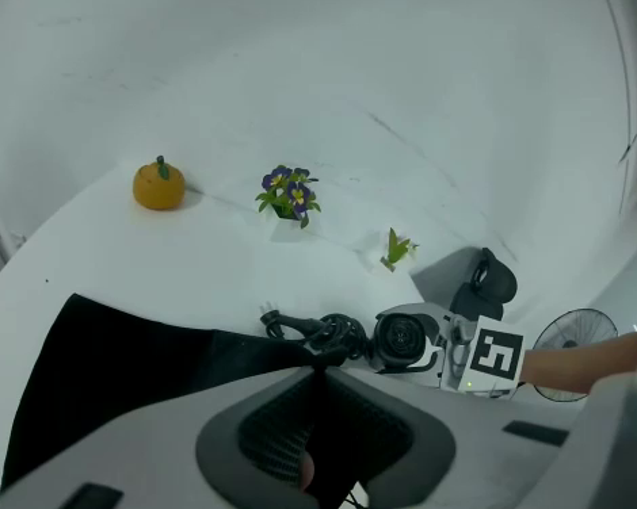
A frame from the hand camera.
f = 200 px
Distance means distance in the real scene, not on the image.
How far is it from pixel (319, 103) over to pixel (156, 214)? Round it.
roughly 37 cm
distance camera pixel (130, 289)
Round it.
roughly 21 cm
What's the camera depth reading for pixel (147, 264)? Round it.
roughly 25 cm
